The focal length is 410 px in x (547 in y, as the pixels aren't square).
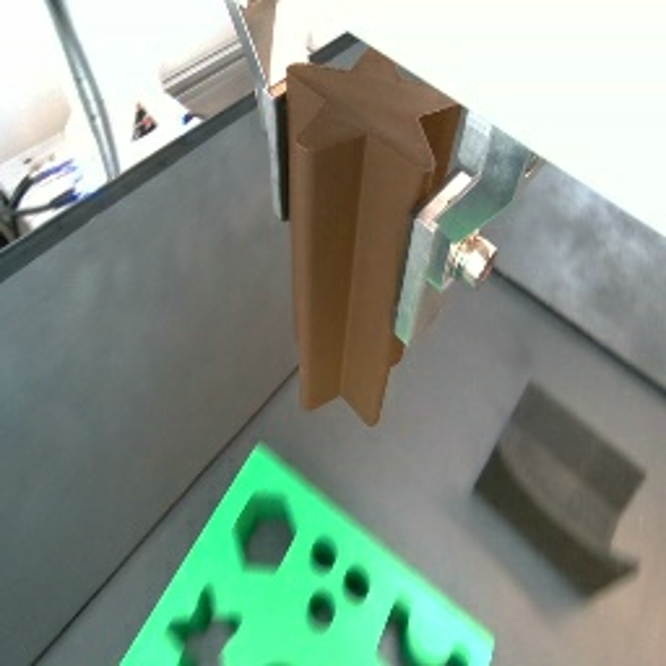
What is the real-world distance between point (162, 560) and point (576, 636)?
1.232 feet

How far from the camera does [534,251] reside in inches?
20.74

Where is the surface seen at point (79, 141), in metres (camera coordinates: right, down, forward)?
(-0.325, -0.193, 0.534)

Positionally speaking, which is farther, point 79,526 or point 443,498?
point 443,498

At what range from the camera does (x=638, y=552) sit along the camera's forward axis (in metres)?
0.385

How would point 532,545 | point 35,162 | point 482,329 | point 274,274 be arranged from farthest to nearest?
1. point 35,162
2. point 482,329
3. point 274,274
4. point 532,545

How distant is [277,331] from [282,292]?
0.111 feet

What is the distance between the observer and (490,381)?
0.475 metres

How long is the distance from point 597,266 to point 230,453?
1.520 feet

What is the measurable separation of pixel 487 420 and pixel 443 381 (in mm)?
58

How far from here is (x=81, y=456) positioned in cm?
35.5

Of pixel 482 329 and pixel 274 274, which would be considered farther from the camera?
pixel 482 329

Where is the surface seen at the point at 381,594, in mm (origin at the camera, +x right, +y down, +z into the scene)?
(44, 154, 321)

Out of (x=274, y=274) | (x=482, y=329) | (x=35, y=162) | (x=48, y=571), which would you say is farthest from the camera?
(x=35, y=162)

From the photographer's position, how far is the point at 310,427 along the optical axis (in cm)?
44.6

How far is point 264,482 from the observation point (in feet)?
1.196

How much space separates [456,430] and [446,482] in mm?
49

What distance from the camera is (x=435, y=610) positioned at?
31.6 cm

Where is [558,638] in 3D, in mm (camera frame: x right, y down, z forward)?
(203, 198, 351)

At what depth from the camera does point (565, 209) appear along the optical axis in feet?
1.669

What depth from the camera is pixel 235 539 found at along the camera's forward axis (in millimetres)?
344

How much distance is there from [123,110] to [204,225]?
19.7 centimetres

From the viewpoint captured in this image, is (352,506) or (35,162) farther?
(35,162)
